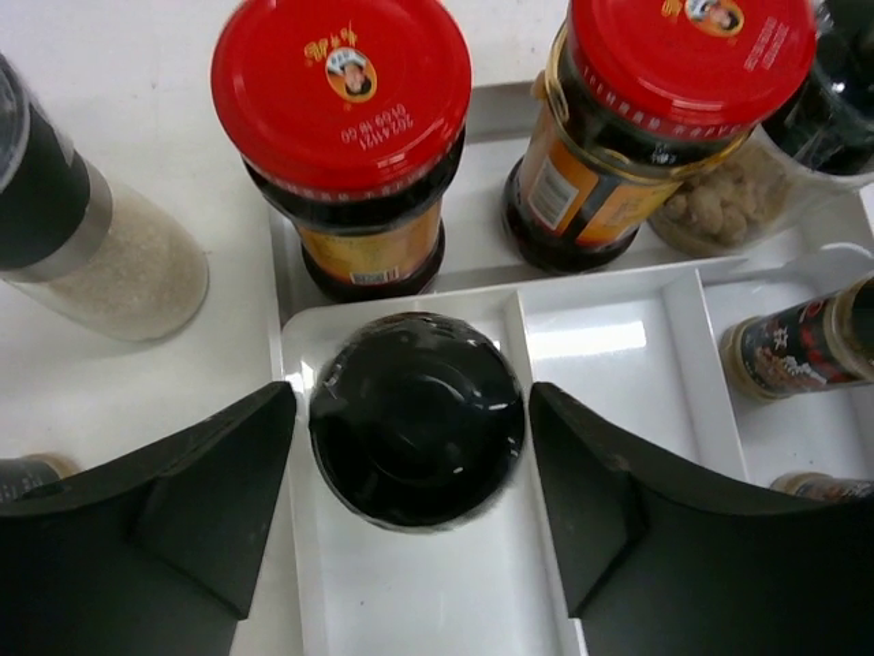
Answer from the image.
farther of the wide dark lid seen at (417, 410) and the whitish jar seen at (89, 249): the whitish jar
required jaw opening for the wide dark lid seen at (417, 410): 53 millimeters
